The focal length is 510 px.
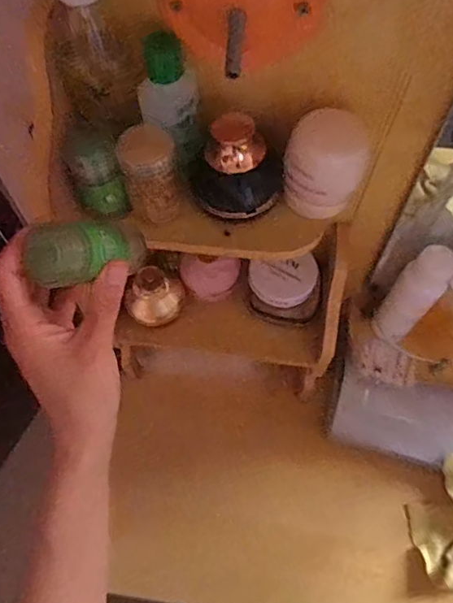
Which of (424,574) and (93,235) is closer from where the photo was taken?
(93,235)

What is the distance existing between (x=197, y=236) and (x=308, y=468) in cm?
38.0

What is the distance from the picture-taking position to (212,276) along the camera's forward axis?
54.6cm

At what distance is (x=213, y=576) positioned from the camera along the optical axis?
614 mm

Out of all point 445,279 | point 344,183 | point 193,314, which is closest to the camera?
point 344,183

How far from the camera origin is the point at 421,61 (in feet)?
1.081

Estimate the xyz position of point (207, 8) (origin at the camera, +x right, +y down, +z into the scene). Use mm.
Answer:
(-12, -185, 309)

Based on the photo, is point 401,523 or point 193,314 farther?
point 401,523

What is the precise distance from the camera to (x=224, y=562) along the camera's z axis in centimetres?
62.1

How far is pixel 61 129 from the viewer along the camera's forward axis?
33.3 cm

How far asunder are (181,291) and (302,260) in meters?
0.132

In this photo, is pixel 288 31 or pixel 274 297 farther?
pixel 274 297

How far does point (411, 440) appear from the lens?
2.107 ft

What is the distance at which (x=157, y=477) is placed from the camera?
2.140ft

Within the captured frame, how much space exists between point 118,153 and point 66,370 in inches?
6.03

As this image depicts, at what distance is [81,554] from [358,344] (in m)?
0.420

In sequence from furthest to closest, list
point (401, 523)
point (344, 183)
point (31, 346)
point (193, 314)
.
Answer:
point (401, 523)
point (193, 314)
point (344, 183)
point (31, 346)

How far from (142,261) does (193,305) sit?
90 millimetres

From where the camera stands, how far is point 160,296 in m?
0.526

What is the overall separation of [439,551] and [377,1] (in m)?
0.584

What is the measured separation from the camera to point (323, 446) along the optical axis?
64.8cm

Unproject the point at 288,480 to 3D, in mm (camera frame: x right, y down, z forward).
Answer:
(76, 221, 645)

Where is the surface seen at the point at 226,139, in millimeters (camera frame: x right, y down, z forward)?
(0, -118, 360)
